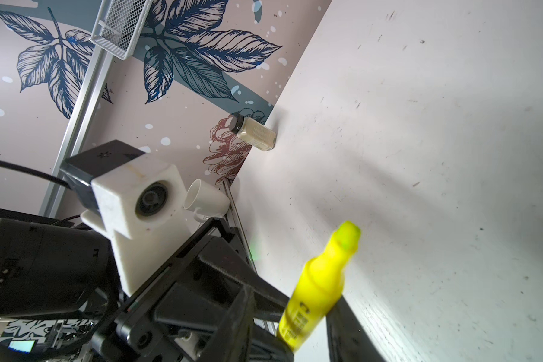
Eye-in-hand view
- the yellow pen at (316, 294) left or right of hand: Right
